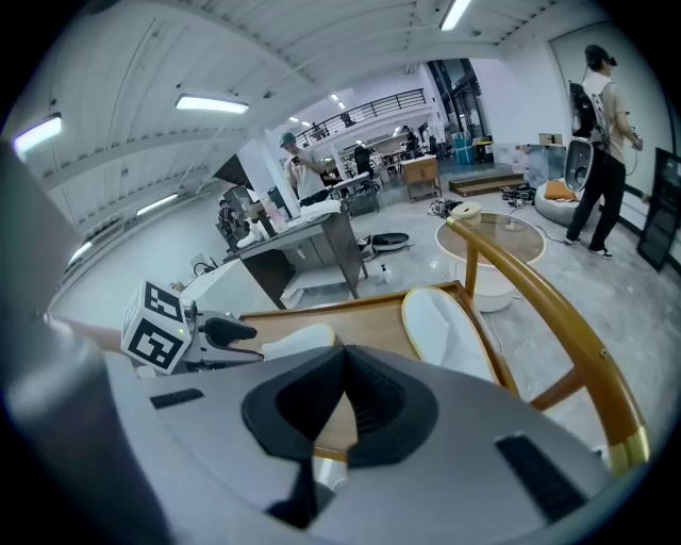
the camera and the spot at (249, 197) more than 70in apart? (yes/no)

yes

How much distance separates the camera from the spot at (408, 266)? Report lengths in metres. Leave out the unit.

1.407

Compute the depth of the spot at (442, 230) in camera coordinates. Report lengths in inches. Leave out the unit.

34.1

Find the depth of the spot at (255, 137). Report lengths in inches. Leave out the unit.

106.4

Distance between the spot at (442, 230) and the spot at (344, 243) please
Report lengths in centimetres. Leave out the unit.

62.3

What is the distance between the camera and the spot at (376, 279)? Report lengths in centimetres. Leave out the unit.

143.7

